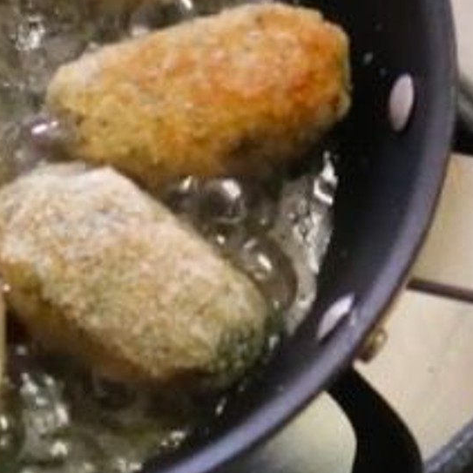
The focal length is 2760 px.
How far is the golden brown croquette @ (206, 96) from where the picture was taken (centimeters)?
70.1 centimeters
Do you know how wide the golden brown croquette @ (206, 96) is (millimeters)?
40 millimeters
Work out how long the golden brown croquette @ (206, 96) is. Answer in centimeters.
7.5 centimeters
